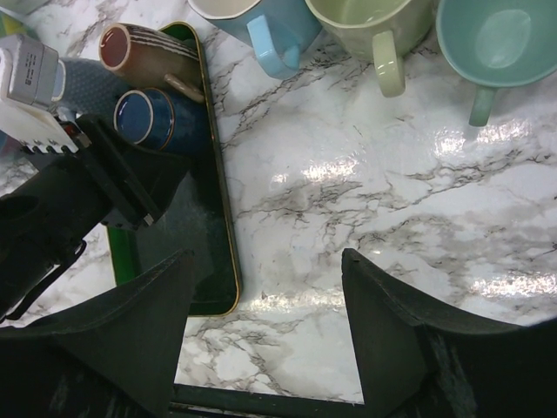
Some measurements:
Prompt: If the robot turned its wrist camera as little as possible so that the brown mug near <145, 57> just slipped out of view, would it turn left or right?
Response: right

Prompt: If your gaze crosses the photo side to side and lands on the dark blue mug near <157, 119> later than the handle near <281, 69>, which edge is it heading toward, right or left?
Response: left

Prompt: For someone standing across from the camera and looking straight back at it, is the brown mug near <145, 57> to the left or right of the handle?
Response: right

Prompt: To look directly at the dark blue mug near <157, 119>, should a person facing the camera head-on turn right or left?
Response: right

